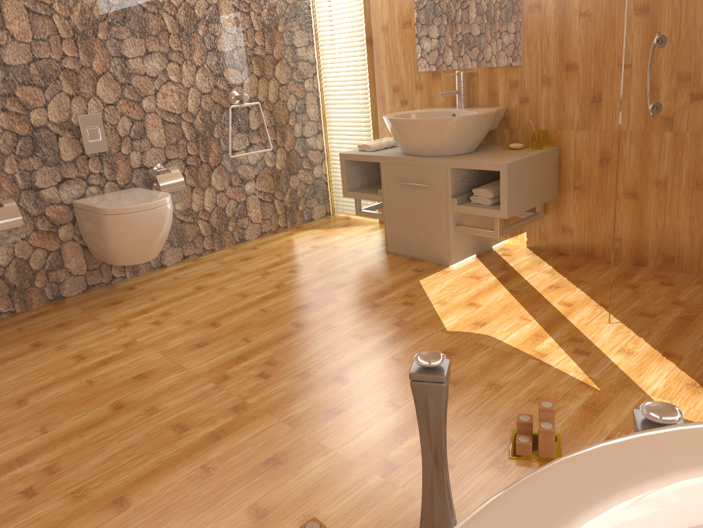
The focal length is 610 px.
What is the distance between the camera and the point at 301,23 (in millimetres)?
4046

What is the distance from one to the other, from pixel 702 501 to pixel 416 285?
96.6 inches

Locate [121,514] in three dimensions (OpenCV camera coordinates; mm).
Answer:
(-610, 663, 1613)

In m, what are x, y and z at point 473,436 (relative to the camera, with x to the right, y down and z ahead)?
(0.36, 0.51, 1.81)

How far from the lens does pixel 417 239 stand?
3364mm

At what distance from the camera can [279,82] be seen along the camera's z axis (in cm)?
401

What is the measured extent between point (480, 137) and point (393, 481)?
2.05 meters

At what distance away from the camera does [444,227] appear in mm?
3203

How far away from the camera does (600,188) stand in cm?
306

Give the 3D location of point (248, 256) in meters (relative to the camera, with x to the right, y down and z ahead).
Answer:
(-0.63, -0.05, 3.75)

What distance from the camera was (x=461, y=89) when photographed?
3.39 m

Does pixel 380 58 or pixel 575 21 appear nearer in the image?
pixel 575 21

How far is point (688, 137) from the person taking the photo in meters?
2.18

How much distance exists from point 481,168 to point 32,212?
88.7 inches

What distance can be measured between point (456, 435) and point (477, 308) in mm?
965

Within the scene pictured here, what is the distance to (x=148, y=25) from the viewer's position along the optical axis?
333 centimetres

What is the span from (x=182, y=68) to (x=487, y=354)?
242 cm

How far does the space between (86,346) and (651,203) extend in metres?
2.38

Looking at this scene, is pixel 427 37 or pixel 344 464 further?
pixel 427 37

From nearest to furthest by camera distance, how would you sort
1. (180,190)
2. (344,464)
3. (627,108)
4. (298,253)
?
(344,464) → (627,108) → (180,190) → (298,253)

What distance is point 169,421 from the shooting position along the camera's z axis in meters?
2.03

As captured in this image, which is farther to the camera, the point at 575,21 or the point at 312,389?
the point at 575,21

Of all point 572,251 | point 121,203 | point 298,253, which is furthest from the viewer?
point 298,253
